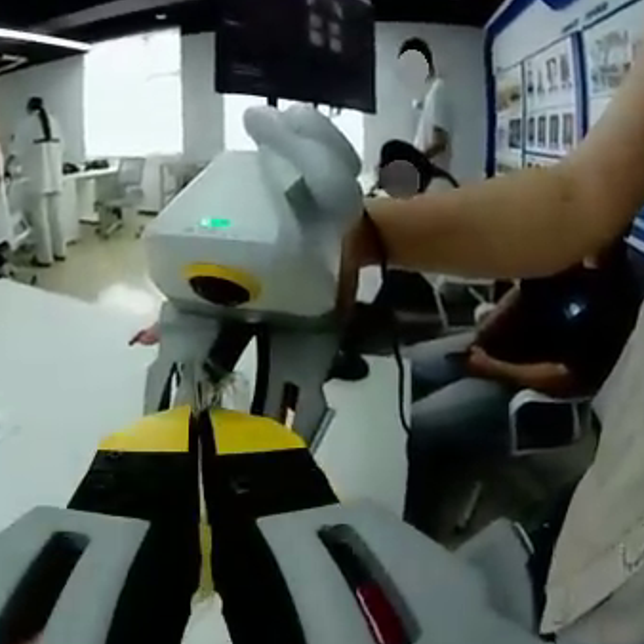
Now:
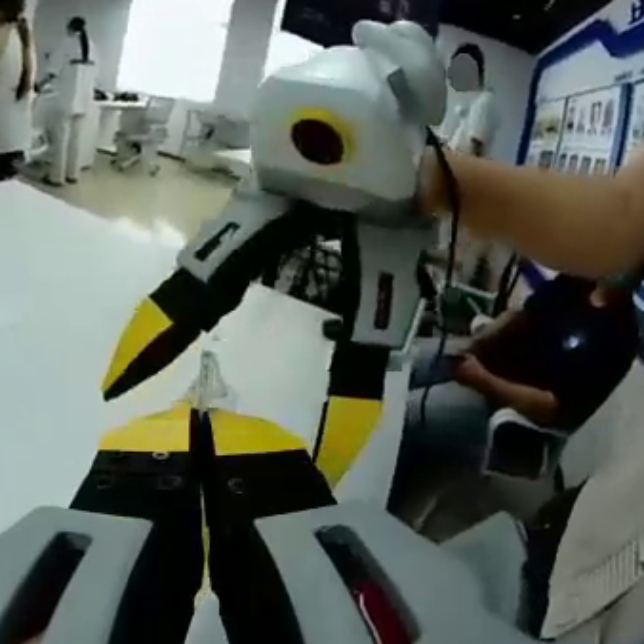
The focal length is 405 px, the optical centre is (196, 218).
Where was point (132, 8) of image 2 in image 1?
[85, 75]
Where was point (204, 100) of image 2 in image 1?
[173, 151]
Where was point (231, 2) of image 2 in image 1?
[179, 50]
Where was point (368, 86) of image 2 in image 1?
moved
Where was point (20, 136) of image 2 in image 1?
[0, 227]
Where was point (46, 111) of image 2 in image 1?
[21, 195]
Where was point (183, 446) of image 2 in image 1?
on the gripper
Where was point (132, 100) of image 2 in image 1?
[103, 166]
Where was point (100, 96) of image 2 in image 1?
[71, 169]
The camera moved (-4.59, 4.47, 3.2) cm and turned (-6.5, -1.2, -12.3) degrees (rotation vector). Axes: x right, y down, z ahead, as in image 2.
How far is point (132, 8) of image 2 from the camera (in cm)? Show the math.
Match in image 1: (85, 75)
Lens distortion: too large to triangulate
Depth by eye: about 546.8 cm
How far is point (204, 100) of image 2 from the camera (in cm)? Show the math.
Match in image 1: (173, 151)
Lens distortion: small
Without the rotation = (173, 151) rotated by (6.5, 1.2, 12.3) degrees = (201, 101)
Shift in x = 201 - 204 = -3 px, too small to triangulate
Depth by eye: about 526.6 cm
